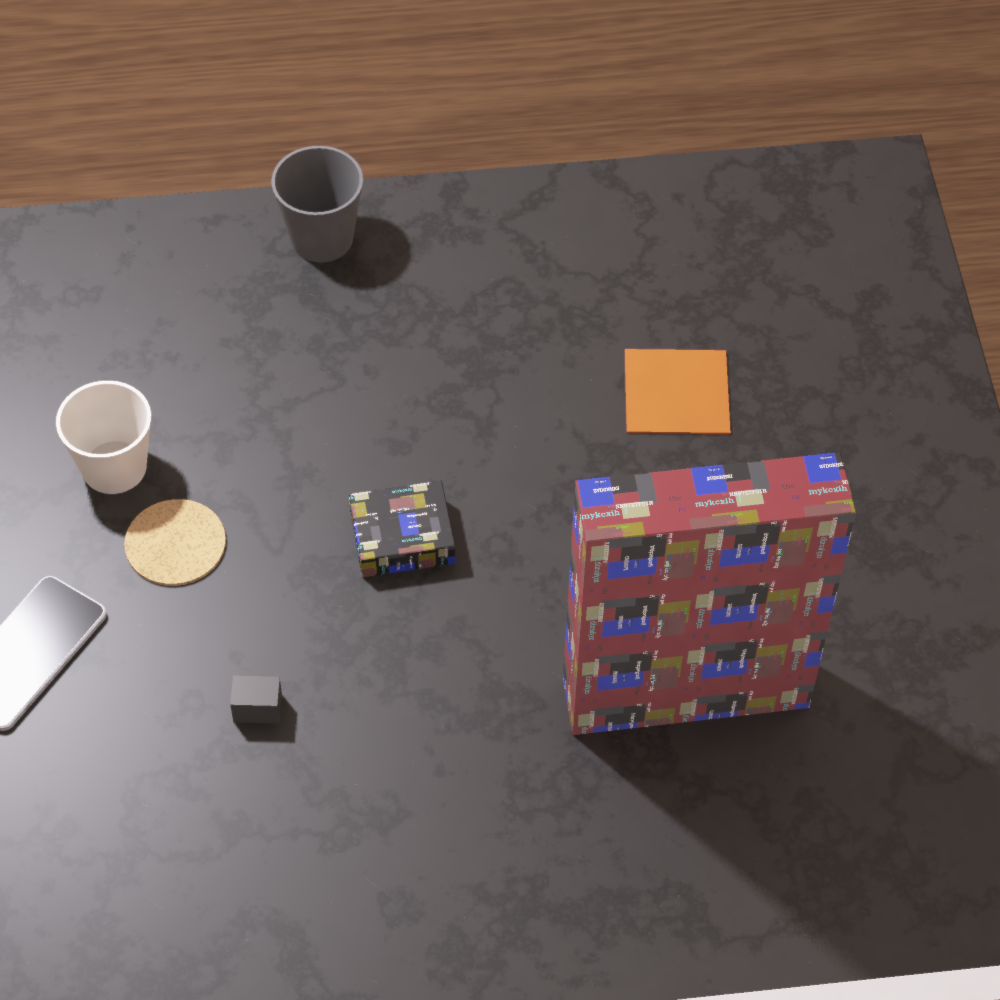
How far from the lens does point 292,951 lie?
75.28 inches

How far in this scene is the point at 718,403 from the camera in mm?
2215

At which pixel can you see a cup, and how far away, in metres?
(106, 434), 2.175 metres

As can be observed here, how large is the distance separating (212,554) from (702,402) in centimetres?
47.4

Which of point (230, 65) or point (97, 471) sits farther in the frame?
point (230, 65)

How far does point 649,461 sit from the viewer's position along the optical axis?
7.156ft

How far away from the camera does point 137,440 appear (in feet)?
6.877

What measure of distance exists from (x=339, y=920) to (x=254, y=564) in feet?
1.150

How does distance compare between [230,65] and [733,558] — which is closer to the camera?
[733,558]

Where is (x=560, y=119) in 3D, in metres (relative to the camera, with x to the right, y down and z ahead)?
(0.083, -0.522, 3.275)

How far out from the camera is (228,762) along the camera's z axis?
6.581ft

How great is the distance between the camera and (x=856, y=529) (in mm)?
2142

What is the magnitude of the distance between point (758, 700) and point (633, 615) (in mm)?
201

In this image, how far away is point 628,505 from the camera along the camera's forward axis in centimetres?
178.9

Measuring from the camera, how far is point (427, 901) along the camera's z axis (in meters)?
1.937

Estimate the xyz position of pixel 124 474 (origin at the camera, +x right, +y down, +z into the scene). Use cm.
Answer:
(-33.5, -2.3, 212.7)

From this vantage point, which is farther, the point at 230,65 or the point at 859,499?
the point at 230,65

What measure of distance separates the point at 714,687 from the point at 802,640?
0.301 feet
